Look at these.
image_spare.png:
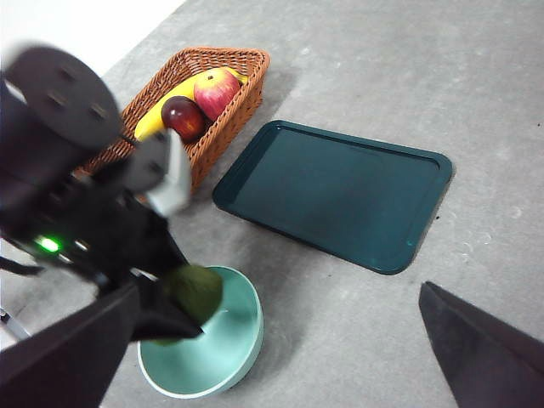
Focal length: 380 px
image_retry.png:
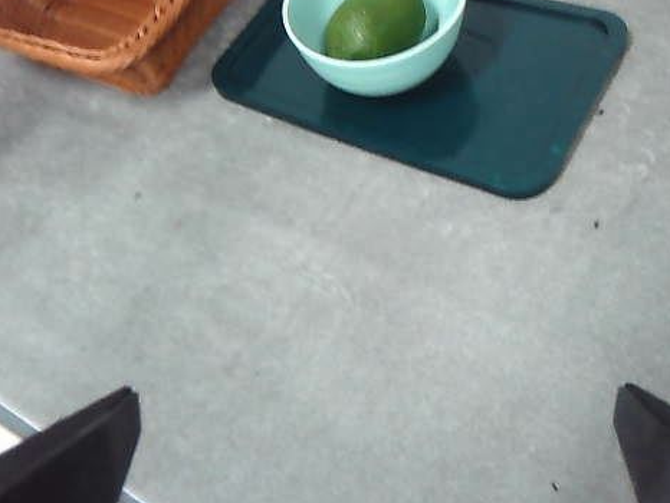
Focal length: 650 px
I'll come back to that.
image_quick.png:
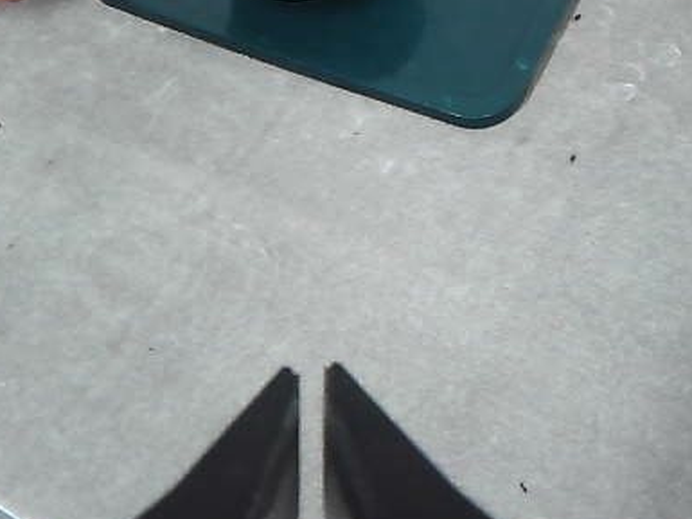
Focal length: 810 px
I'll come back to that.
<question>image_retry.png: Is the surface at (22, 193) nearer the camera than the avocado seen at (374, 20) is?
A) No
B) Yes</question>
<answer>A) No</answer>
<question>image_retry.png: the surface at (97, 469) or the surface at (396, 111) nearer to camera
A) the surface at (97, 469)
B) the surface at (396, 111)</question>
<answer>A) the surface at (97, 469)</answer>
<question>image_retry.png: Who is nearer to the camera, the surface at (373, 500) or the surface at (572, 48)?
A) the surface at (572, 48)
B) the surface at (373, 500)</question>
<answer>B) the surface at (373, 500)</answer>
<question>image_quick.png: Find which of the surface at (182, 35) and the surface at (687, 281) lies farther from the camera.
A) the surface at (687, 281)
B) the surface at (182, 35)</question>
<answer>B) the surface at (182, 35)</answer>
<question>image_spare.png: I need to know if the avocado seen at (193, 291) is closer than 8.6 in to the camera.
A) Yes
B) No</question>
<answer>B) No</answer>
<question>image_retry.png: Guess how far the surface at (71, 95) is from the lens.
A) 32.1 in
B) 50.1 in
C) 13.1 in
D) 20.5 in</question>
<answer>D) 20.5 in</answer>
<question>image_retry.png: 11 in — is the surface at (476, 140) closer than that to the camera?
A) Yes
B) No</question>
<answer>B) No</answer>
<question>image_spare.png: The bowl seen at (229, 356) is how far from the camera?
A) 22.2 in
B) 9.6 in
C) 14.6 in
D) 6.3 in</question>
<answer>C) 14.6 in</answer>
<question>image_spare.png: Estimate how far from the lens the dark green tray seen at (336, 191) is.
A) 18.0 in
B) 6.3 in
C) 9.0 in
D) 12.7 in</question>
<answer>A) 18.0 in</answer>
